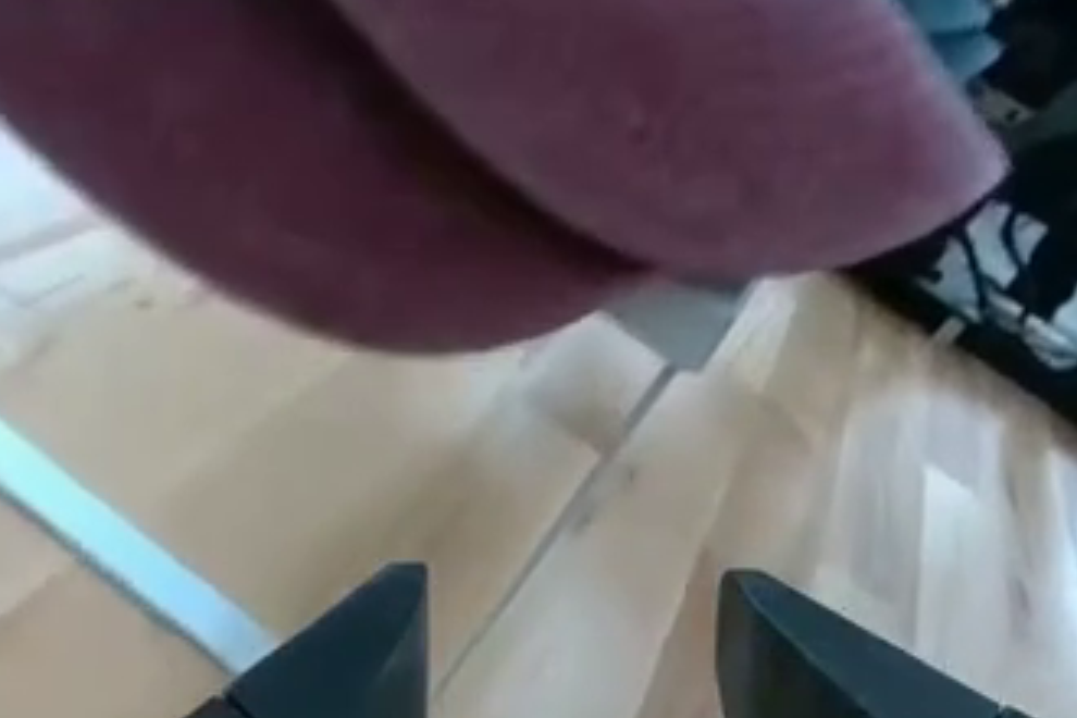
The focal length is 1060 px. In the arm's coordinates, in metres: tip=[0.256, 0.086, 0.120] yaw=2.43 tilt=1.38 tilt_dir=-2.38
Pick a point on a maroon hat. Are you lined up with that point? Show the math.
Maroon hat: pixel (409, 79)
Spot straight below the gripper: below the image
Offset right in the image ≈ -0.036 m
Offset up in the image ≈ 0.076 m
Image right, in the arm's axes = (cos(yaw), sin(yaw)) = (cos(2.43), sin(2.43)) = (-0.757, 0.653)
Image up, in the arm's axes = (-sin(yaw), cos(yaw)) = (-0.653, -0.757)
Move = offset right · image right + offset up · image up = -0.036 · (-0.757, 0.653) + 0.076 · (-0.653, -0.757) = (-0.022, -0.081) m
New position = tip + move = (0.256, 0.086) + (-0.022, -0.081) = (0.234, 0.005) m
Distance to move = √((-0.022)² + (-0.081)²) = 0.084 m
Lined up (within 0.02 m)? 0.084 ≥ 0.02, so no
